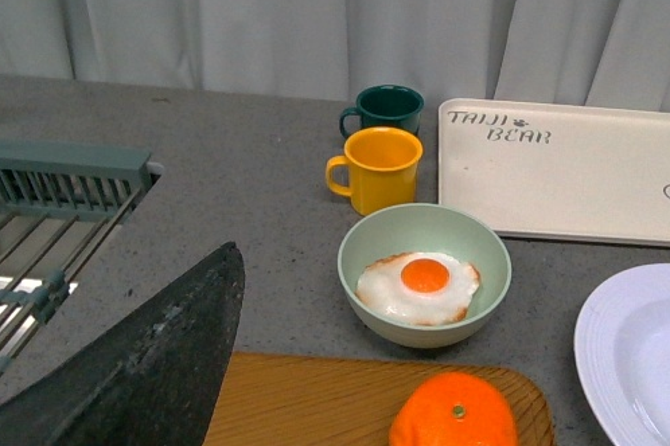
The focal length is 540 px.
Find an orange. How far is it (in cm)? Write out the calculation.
Location: (455, 426)
Endpoints: (392, 425), (515, 425)
Size in pixels = 515 - 392 = 123 px
Actual size ≈ 7.1 cm
Depth = focal length * actual size / size in pixels = 540 * 7.1 / 123 = 31.2 cm
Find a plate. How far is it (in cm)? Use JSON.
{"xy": [649, 372], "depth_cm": 40.1}
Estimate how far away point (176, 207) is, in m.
0.548
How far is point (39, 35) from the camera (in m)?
0.738
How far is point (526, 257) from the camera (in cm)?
51.1
